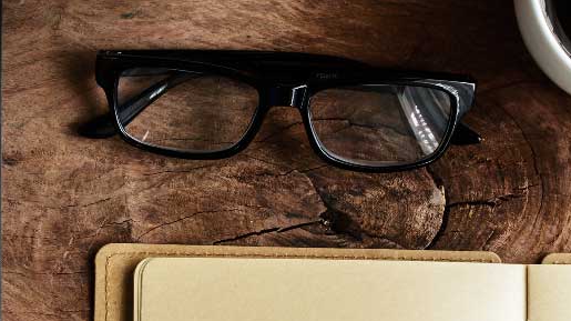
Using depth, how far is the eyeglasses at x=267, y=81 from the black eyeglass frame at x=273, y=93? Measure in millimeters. 5
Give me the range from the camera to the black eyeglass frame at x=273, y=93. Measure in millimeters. 433
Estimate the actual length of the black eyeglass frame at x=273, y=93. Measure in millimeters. 130
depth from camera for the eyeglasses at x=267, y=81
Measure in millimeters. 434
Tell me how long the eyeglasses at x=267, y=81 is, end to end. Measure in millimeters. 135
